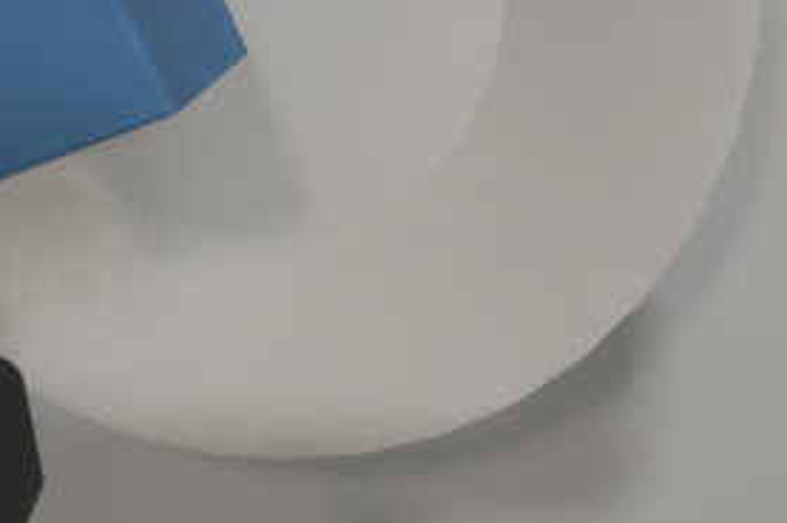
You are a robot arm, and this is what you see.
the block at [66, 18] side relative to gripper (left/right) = left
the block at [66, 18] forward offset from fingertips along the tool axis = 4cm
